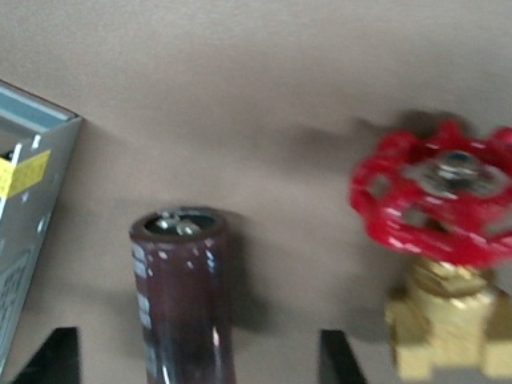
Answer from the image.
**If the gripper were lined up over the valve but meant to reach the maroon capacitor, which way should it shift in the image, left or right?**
left

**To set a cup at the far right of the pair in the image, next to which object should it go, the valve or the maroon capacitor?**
the valve

